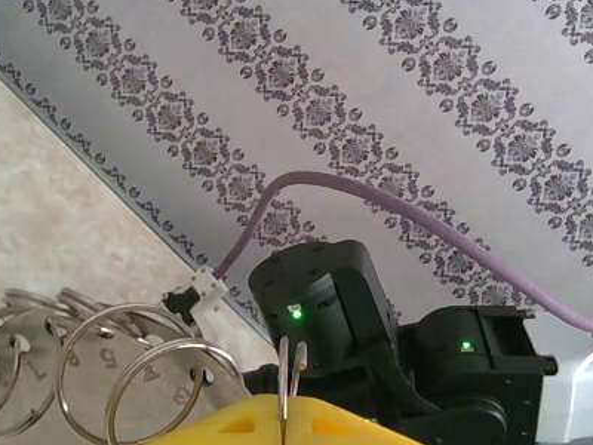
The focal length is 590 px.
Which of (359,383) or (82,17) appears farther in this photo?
(82,17)

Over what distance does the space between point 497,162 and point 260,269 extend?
39.1 cm

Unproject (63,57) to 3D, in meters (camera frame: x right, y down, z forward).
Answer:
(-0.281, -0.199, 0.687)

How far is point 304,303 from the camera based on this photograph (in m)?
0.316

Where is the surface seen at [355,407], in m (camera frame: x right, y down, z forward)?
(0.033, 0.105, 0.335)

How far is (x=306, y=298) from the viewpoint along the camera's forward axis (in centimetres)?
31.5

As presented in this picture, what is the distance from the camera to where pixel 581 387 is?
31.9 centimetres

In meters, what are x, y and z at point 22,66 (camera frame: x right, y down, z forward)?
(-0.336, -0.192, 0.700)

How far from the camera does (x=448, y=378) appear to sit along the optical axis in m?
0.318

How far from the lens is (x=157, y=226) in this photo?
739 millimetres

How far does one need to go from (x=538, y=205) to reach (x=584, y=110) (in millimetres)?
110

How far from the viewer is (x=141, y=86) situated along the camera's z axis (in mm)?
683

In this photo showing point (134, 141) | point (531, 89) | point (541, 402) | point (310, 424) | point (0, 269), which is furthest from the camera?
point (134, 141)

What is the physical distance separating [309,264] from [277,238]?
0.386m

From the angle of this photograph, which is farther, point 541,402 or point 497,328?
point 497,328

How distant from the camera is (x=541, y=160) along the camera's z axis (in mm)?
633

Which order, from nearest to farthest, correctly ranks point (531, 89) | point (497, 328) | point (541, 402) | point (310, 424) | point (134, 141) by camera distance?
point (310, 424), point (541, 402), point (497, 328), point (531, 89), point (134, 141)

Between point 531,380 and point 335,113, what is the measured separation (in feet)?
1.335

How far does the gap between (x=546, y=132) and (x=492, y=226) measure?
0.117 meters

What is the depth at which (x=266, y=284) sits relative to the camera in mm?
333

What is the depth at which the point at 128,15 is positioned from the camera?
25.89 inches

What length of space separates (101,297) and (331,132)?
0.309 m

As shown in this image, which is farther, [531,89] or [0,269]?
[531,89]
